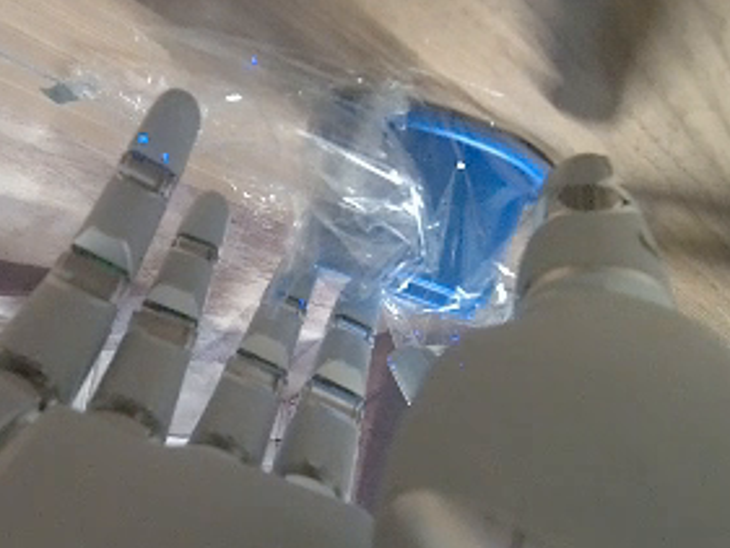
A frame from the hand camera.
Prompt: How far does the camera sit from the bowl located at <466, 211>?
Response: 6.3 in.

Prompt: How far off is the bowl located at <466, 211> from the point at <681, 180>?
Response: 2.2 in.

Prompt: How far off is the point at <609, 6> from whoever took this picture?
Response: 4.0 in.

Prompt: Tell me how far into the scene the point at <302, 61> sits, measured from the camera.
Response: 6.1 in.

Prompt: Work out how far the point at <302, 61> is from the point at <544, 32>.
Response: 2.5 in.

